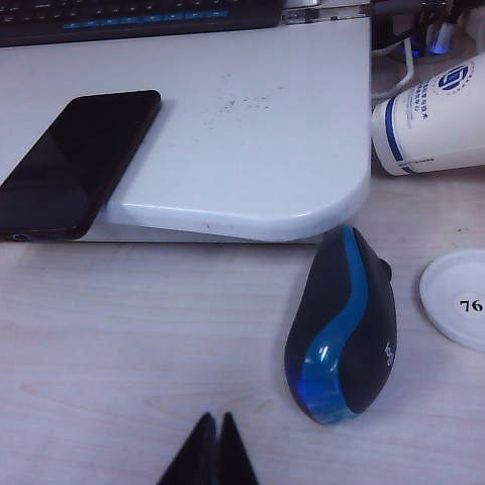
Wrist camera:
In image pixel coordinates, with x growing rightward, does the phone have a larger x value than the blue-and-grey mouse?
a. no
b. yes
a
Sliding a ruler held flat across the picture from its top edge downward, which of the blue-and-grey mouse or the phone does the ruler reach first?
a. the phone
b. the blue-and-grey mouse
a
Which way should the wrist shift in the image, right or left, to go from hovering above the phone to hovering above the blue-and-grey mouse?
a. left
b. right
b
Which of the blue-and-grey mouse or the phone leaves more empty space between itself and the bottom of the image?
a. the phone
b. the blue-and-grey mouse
a
